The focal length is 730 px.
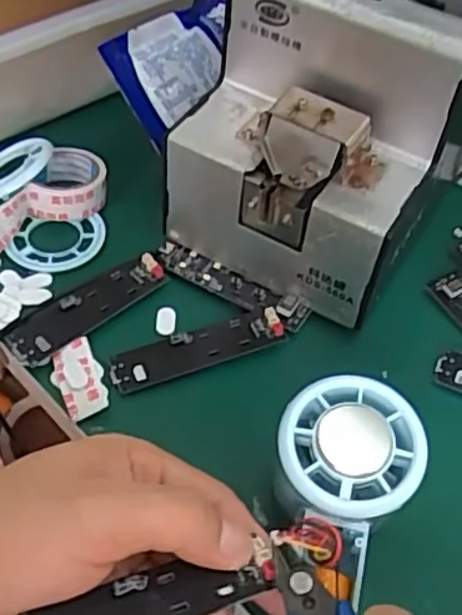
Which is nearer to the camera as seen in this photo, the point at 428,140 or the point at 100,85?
the point at 428,140

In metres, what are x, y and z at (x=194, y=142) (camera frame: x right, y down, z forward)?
(-0.018, -0.083, 0.369)

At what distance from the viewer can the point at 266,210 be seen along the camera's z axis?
37.1cm

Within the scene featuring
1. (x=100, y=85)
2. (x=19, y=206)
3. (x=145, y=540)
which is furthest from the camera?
(x=100, y=85)

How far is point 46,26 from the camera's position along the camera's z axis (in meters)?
0.412

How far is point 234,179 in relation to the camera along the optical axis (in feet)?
1.204

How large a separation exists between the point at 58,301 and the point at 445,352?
0.208 m

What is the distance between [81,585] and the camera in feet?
0.791

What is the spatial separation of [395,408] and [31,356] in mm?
184

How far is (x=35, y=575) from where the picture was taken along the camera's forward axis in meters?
0.234

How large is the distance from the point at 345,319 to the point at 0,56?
0.239 meters

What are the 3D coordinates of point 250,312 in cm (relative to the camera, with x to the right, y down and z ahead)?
(1.0, 0.3, 39.8)

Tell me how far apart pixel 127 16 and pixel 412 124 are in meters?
0.191

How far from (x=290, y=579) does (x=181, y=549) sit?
40mm

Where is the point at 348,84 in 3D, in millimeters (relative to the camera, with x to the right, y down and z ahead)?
(59, -111, 368)

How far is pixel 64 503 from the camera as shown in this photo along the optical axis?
24.1 cm

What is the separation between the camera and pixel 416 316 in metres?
0.413

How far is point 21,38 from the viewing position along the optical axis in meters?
0.406

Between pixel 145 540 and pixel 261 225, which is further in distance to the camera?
pixel 261 225

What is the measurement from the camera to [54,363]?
36.9 centimetres

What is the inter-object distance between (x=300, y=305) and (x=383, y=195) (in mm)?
81

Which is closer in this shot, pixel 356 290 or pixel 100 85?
pixel 356 290

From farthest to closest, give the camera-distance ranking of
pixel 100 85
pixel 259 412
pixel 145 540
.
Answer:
pixel 100 85 → pixel 259 412 → pixel 145 540
